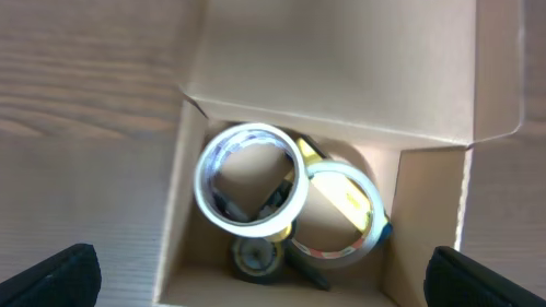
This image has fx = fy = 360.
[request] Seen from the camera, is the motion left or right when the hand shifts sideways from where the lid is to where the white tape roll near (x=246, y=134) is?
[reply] left
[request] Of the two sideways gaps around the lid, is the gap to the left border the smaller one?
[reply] no
